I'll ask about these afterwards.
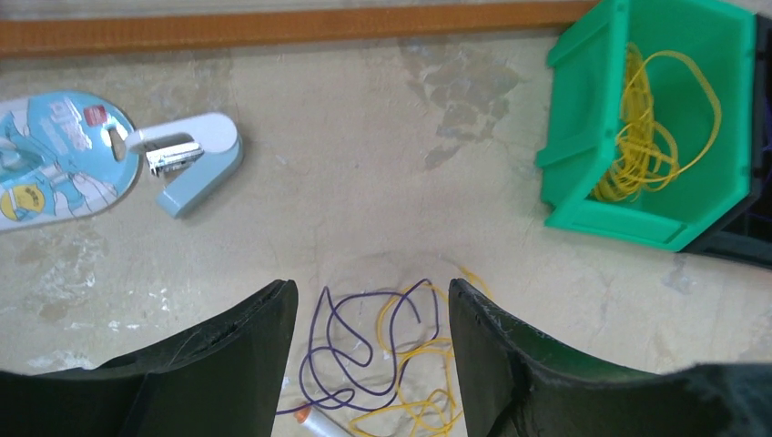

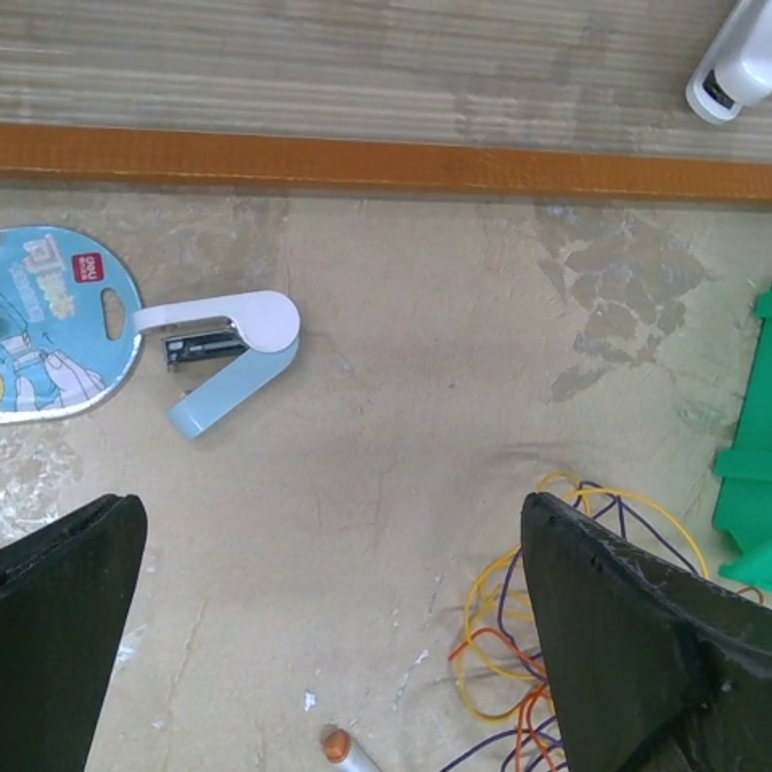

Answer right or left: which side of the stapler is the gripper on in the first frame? right
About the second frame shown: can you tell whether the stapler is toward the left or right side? left
